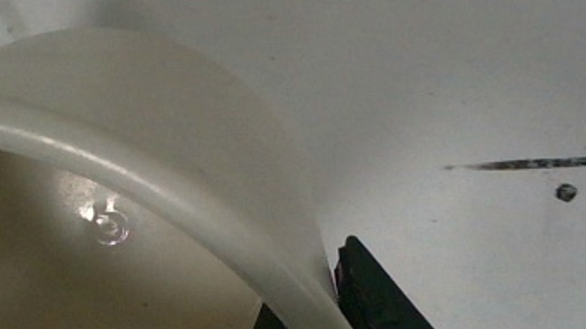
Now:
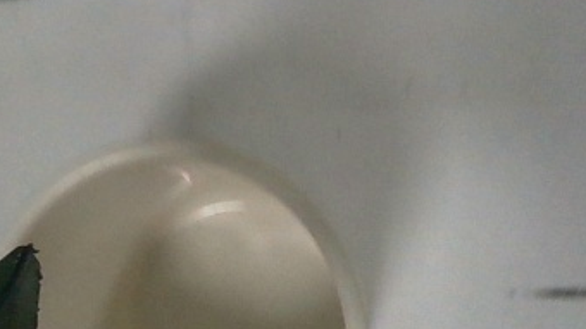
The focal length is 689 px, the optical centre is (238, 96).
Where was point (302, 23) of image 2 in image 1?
out of view
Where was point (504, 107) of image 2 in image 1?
out of view
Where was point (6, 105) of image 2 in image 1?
out of view
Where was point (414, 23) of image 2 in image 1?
out of view
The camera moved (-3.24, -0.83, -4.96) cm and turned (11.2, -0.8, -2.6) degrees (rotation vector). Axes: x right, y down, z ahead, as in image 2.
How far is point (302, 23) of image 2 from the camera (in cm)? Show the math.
In image 1: out of view, so can't triangulate
Depth ≈ 25.7 cm
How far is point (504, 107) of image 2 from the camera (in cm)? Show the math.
In image 1: out of view, so can't triangulate
Depth ≈ 23.4 cm
